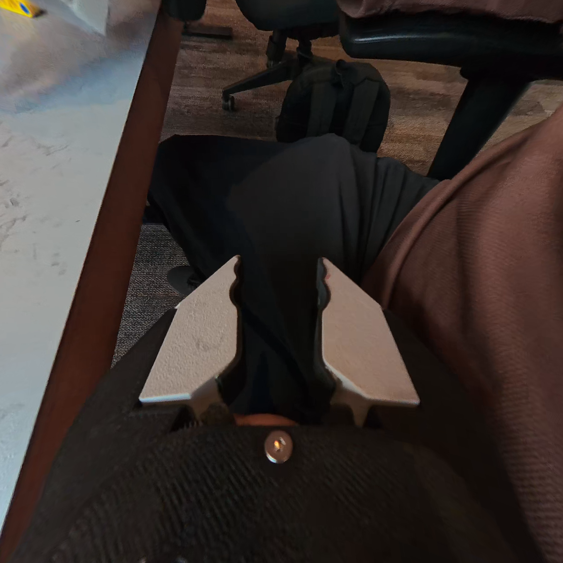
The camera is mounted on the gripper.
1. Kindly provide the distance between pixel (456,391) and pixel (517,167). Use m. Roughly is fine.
0.13 m
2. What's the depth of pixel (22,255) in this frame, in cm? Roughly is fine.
9 cm
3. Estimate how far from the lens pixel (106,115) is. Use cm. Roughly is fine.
12 cm
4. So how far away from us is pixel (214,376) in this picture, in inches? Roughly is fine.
3 in
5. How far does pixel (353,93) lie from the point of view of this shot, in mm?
567 mm
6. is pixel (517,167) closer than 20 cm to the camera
Yes
